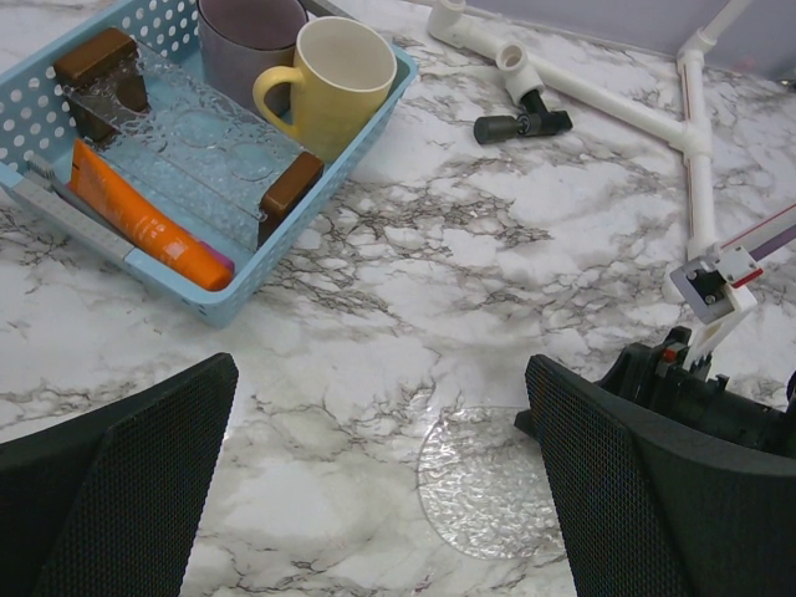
Coming at the yellow ceramic mug from the side opposite the gripper: is that from the right or left in the image?
A: left
B: right
A

Within the frame, could more equal-width items be lined up side by side to the right of the orange toothpaste tube than to its left?
A: yes
B: no
A

From the camera's view, would pushing the orange toothpaste tube on its right side make it slide toward the yellow ceramic mug?
A: no
B: yes
A

Scanning the camera image from right to left, does the mauve plastic cup show up earlier than the gripper?
A: yes
B: no
B

Measuring the mauve plastic cup's sideways offset from the gripper along the camera's left-to-right axis, is it positive or negative?
A: negative
B: positive
A

